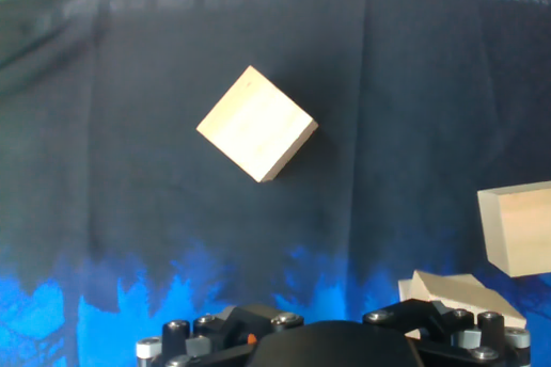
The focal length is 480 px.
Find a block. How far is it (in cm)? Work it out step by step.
Position in the image: (256, 125)
Edge pixels: (230, 158), (284, 94)
Size in the image = √((284 − 230)² + (158 − 94)²) = 84 px
True size ≈ 6.0 cm
Distance = focal length × true size ÷ size in the image = 480 × 6.0 ÷ 84 = 34.3 cm
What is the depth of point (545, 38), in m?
0.396
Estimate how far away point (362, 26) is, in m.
0.398
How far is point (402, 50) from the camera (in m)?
0.398
